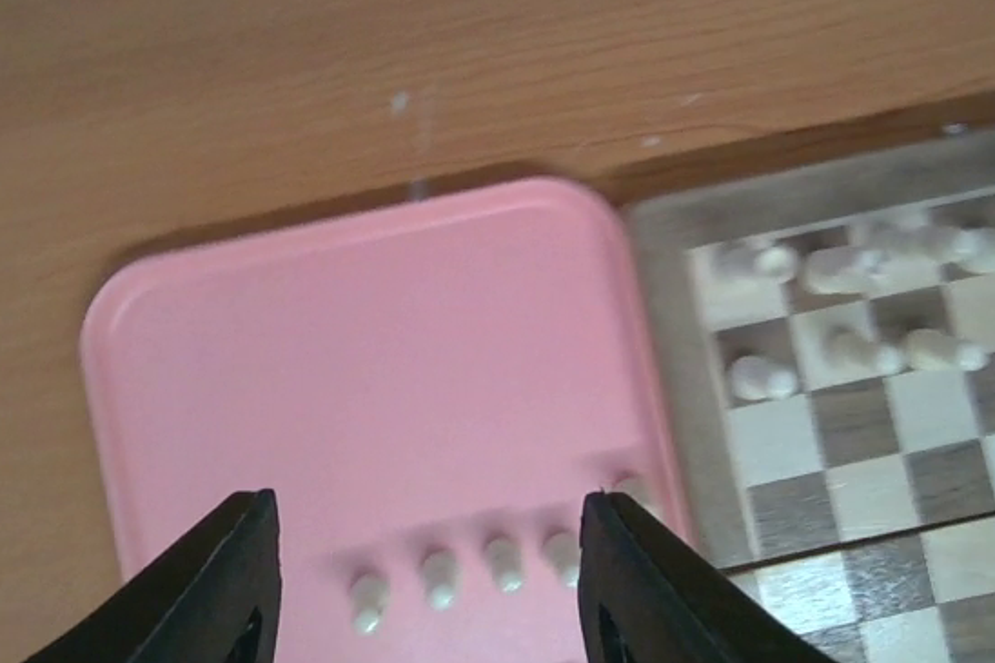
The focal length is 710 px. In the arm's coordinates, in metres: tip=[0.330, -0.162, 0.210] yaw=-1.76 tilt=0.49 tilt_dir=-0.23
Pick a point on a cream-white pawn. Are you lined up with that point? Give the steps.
Cream-white pawn: pixel (561, 549)
Going straight down, the gripper lands at: (422, 390)
Gap right in the picture: about 0.056 m
Gap up in the picture: about -0.064 m
Picture right, in the arm's axes = (cos(yaw), sin(yaw)) = (cos(-1.76), sin(-1.76)) = (-0.188, -0.982)
Picture up, in the arm's axes = (-sin(yaw), cos(yaw)) = (0.982, -0.188)
Move = gap right * picture right + gap up * picture up = 0.056 * (-0.188, -0.982) + (-0.064) * (0.982, -0.188) = (-0.073, -0.043) m
Target = tip + move = (0.330, -0.162) + (-0.073, -0.043) = (0.257, -0.205) m
Length of the move = sqrt((-0.073)^2 + (-0.043)^2) = 0.085 m
Lined up (within 0.02 m)? 0.085 >= 0.02, so no
